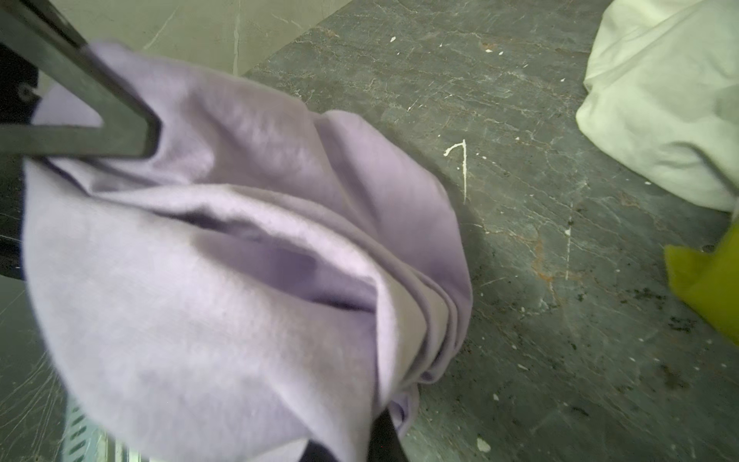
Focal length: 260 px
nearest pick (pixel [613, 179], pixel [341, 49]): pixel [613, 179]
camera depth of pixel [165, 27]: 42.2 cm
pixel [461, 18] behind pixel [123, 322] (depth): 27.1 cm
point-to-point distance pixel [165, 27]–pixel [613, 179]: 61.8 cm
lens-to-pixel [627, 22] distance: 23.4 cm
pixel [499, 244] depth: 20.9 cm
